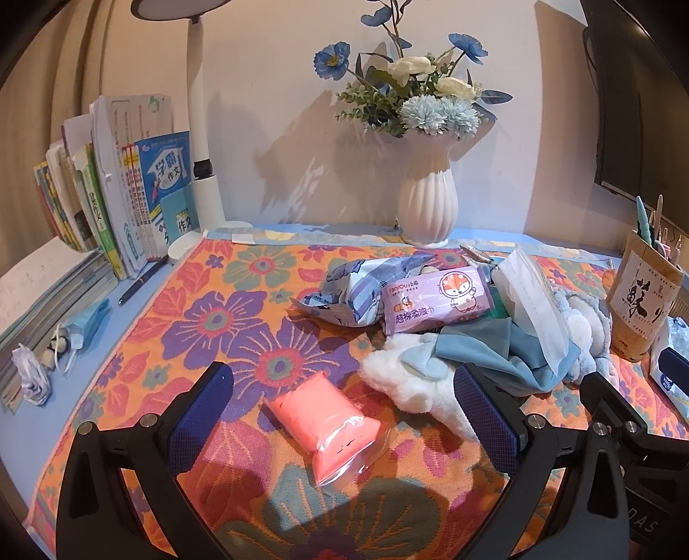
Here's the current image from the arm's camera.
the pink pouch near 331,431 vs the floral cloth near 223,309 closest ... pink pouch
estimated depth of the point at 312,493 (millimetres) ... 112
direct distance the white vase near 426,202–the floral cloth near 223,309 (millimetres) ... 282
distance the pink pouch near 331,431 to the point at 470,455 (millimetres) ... 89
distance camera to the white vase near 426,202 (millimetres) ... 329
